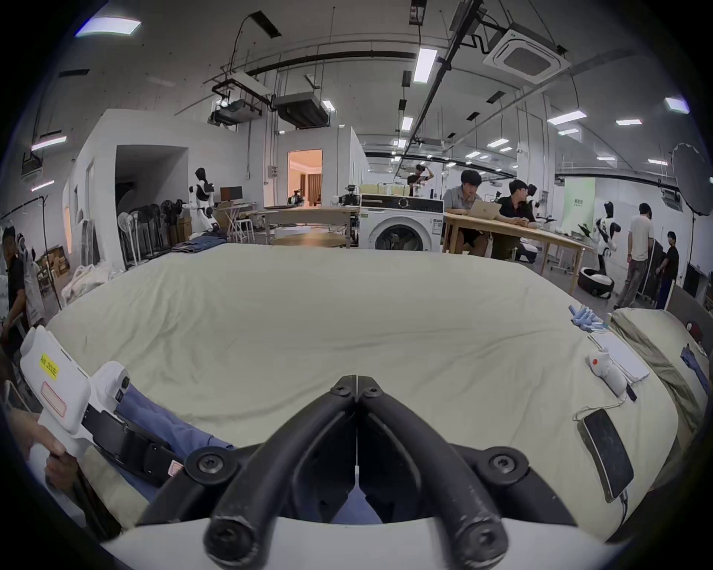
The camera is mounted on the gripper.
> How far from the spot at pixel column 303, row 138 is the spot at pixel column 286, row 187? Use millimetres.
Straight line: 1622 millimetres.
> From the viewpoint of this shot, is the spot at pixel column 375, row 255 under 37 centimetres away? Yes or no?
no
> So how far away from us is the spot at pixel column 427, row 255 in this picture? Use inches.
Approximately 36.4 inches.
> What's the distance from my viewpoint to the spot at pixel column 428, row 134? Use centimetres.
I'd estimate 645.5 centimetres.
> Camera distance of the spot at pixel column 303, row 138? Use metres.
Roughly 5.240 metres from the viewpoint.
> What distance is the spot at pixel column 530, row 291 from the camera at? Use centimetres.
57.2 centimetres or so.
